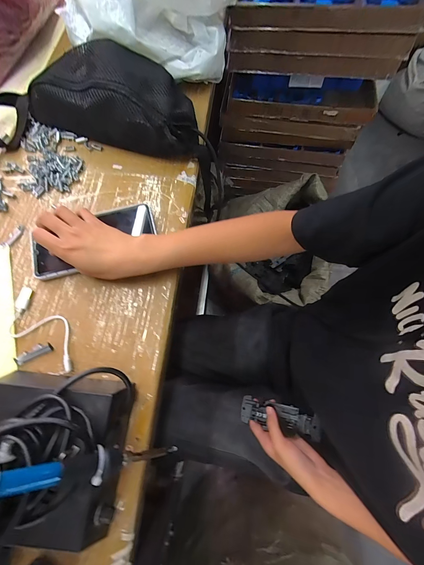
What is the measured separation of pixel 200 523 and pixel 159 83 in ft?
3.26

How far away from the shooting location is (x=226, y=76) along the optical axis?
77.0cm

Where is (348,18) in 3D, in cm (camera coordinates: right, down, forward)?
(32.6, -63.4, 62.2)

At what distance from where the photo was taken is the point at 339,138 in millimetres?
887

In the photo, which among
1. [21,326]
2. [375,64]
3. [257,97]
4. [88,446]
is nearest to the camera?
[88,446]

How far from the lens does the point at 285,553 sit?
49.6 centimetres

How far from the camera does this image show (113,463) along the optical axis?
22.3cm

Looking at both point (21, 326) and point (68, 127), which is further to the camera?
point (68, 127)

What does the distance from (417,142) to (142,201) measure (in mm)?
1810

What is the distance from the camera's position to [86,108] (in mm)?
362

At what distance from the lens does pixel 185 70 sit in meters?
0.42

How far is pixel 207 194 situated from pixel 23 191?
29.9cm

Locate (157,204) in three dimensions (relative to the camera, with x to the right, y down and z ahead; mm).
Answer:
(-81, -114, 382)

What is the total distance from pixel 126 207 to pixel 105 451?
29.3 centimetres

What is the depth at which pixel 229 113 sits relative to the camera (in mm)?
867

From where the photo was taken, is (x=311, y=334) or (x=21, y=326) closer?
(x=21, y=326)

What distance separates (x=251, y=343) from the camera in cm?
52.4

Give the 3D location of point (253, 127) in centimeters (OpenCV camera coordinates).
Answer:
(14.2, -53.4, 89.4)

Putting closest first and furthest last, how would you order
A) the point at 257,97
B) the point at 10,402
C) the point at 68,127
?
the point at 10,402 < the point at 68,127 < the point at 257,97

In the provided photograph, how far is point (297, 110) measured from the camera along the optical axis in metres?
0.82

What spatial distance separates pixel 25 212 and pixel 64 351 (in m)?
0.22

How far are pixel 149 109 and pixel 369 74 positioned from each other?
2.375 feet

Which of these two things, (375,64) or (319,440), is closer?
(319,440)
